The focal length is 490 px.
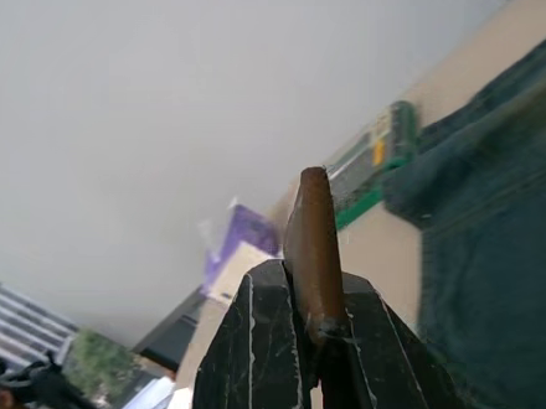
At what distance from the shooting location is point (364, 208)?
493 millimetres

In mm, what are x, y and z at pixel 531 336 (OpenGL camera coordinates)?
(132, -67, -245)

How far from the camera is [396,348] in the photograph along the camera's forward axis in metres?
0.066

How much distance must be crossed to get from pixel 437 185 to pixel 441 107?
0.146m

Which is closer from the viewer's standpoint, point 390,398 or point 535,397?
point 390,398

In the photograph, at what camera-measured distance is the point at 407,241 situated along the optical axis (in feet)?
1.331

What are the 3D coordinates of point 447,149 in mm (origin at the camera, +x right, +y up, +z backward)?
(130, 41, -363)

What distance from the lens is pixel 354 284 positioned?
84 millimetres

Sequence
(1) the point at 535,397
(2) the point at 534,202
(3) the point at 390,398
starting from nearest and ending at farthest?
(3) the point at 390,398
(1) the point at 535,397
(2) the point at 534,202

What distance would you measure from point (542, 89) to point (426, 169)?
9.3 cm

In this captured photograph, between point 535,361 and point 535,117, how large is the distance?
17.2cm

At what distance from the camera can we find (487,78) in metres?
0.438

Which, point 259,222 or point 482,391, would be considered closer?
point 482,391

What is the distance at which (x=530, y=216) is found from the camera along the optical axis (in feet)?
0.962

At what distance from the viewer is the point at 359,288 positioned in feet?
0.267

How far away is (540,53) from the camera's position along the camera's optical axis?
0.371 meters

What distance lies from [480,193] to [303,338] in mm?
313

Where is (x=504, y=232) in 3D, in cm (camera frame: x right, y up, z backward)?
(14.5, -1.8, -30.5)

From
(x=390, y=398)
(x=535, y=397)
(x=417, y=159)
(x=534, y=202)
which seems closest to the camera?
(x=390, y=398)

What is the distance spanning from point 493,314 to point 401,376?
243 millimetres

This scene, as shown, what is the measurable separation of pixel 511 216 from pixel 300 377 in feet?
0.944

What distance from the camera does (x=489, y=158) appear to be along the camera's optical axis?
0.346 metres

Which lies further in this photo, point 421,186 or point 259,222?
point 259,222
